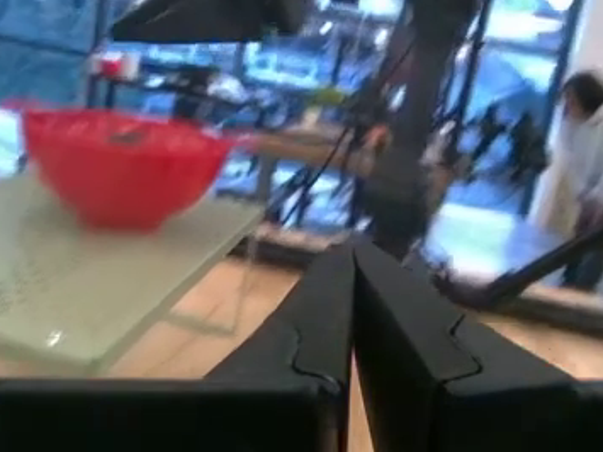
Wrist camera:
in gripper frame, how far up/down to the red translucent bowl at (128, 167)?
Down: 5.6 cm.
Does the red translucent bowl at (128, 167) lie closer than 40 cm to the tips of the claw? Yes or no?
Yes.
